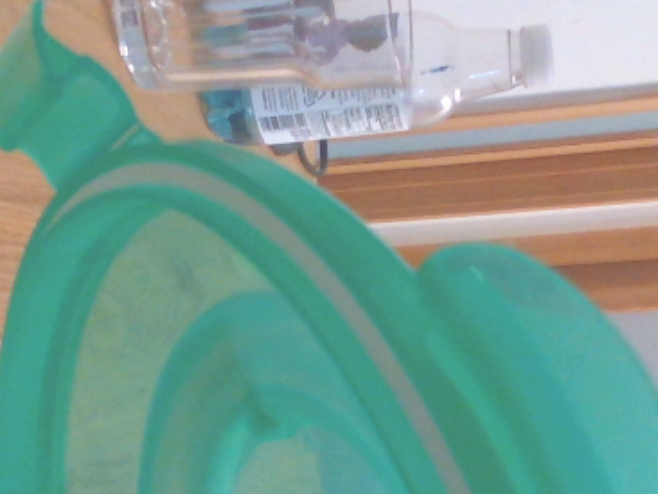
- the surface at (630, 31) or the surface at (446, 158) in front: the surface at (630, 31)
